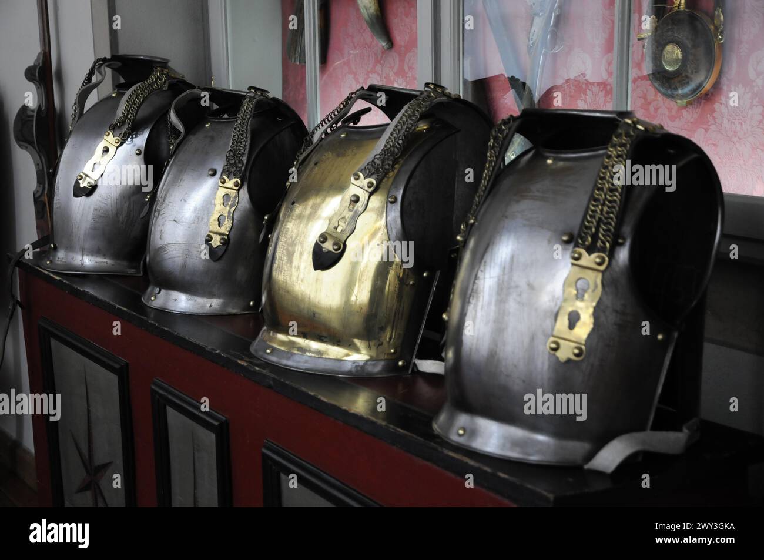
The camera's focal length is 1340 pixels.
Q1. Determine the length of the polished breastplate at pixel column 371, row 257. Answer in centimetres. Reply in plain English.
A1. I'd put the polished breastplate at pixel column 371, row 257 at 40cm.

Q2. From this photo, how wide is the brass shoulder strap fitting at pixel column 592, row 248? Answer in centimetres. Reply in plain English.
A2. 3cm

